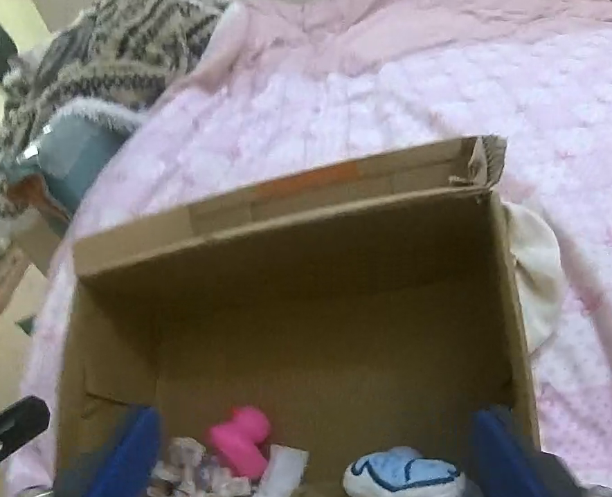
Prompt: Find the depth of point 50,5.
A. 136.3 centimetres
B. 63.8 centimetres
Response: A.

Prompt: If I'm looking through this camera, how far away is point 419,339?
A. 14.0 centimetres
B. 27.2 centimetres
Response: B.

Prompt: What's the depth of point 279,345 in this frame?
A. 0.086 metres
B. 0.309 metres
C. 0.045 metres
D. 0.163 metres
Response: B.

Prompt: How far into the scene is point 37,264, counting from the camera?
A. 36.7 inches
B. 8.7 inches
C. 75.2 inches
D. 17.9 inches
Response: A.

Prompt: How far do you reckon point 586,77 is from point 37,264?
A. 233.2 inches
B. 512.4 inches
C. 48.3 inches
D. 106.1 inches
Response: C.

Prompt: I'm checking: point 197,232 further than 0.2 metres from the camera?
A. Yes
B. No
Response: A.

